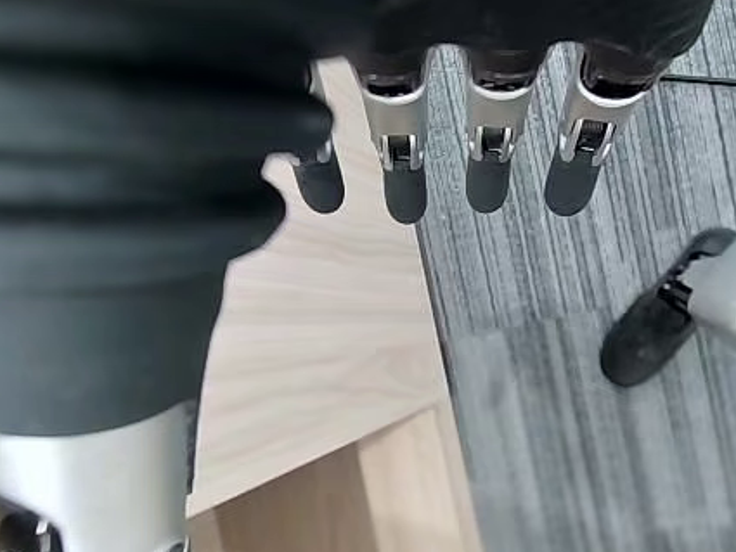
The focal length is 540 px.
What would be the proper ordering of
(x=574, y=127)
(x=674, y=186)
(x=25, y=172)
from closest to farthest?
(x=25, y=172) < (x=574, y=127) < (x=674, y=186)

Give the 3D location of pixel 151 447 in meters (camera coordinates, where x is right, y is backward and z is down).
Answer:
(-0.026, -0.065, 0.021)

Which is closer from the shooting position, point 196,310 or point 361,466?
point 196,310

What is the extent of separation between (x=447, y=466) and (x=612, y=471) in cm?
19.9

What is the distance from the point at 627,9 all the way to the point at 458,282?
571 mm

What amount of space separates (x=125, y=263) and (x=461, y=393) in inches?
24.00

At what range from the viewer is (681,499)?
1.841 feet

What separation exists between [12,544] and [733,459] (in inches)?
25.89

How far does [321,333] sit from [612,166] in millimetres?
405

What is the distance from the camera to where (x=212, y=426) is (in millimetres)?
249

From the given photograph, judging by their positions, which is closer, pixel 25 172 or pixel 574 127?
pixel 25 172

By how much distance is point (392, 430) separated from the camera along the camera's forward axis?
21.60 inches

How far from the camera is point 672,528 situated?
1.848 feet

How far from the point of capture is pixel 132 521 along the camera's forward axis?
6.6 centimetres

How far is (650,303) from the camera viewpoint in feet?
1.858

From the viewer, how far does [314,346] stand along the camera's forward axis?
1.063ft

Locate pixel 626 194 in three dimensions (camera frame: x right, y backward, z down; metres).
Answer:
(0.269, -0.575, -0.084)

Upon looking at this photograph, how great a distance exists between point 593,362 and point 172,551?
0.588 m

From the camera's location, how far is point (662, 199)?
562 mm

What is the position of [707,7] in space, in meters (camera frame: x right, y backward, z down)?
(0.051, -0.085, -0.040)

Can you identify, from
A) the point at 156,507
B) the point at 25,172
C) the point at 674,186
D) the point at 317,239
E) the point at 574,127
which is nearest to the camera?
the point at 25,172

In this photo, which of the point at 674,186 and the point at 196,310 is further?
the point at 674,186

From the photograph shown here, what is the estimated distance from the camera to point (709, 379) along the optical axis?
551 millimetres
